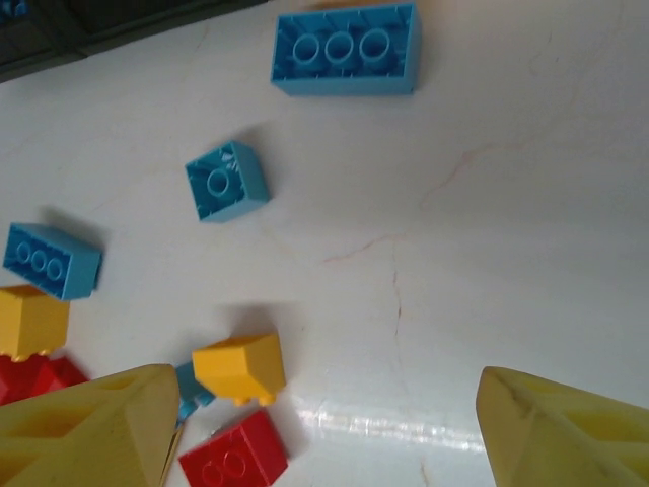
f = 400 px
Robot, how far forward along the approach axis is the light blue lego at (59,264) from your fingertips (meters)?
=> For the fingertips to be even with the light blue lego at (59,264), the arm must advance 0.141 meters.
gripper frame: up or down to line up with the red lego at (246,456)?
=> In gripper coordinates, the vertical direction toward the red lego at (246,456) is down.
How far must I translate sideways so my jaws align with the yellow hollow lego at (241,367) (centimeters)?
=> Centering the tool tip on the yellow hollow lego at (241,367) calls for a sideways translation of 3.9 centimeters left.
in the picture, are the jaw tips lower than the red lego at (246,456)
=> Nope.
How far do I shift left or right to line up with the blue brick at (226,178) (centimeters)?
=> In the left-right direction, the blue brick at (226,178) is displaced from the claw by 5.0 centimeters left.
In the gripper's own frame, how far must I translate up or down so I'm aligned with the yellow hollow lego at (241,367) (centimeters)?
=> The up/down offset of the yellow hollow lego at (241,367) from the tool axis, in the end effector's frame, is 6.0 centimeters down.
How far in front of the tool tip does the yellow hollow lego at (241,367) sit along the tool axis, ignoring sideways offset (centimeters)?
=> The yellow hollow lego at (241,367) lies ahead of the gripper tips, along the gripper axis, by 6.8 centimeters.
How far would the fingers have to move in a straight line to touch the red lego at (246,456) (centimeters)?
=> From the fingertips, the distance to the red lego at (246,456) comes to 12.7 centimeters.
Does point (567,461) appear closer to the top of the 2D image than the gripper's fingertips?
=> Nope.
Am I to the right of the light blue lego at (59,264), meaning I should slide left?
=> yep
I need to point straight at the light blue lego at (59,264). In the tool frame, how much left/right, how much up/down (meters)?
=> The sideways and vertical offset from the gripper's axis to the light blue lego at (59,264) is 0.165 meters left and 0.049 meters down.
